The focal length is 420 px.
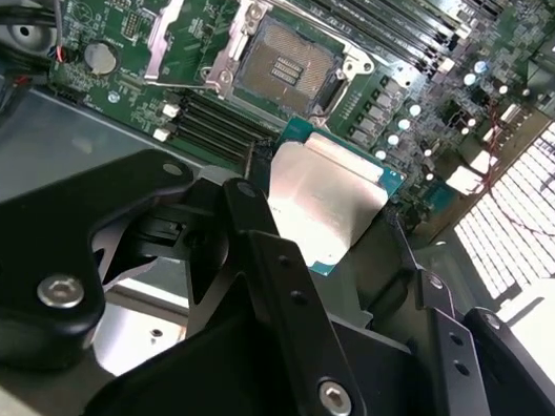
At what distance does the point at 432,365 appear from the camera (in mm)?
83

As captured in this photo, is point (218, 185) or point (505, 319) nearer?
point (218, 185)

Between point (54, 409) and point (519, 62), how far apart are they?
0.325m

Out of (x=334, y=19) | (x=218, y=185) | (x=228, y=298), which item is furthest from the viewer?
(x=334, y=19)

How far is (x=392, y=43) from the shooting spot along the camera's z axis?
0.274 meters

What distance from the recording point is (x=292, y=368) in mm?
64

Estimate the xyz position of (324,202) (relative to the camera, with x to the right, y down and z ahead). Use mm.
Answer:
(17, -2, 151)

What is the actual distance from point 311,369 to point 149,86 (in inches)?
10.70

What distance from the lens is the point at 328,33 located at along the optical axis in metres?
0.271

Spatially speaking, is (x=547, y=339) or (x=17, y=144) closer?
(x=17, y=144)

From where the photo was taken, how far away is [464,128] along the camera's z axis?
298 millimetres

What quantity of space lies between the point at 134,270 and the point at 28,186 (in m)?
0.156

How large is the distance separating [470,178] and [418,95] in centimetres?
7.1

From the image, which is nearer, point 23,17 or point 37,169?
point 37,169

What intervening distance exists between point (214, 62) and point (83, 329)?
24.6 cm

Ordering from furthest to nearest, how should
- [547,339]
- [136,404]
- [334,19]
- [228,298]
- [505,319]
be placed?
[547,339] > [334,19] > [505,319] > [228,298] > [136,404]

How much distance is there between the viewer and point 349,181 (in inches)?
5.74

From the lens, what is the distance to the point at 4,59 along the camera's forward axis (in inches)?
11.63

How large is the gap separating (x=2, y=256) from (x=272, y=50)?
0.243 m

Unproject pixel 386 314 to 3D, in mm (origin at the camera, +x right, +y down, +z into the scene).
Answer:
(33, 32, 123)

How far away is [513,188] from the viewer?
276 millimetres

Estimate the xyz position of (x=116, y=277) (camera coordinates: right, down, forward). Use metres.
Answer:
(-0.039, 0.017, 0.102)

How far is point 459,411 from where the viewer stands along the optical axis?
72mm
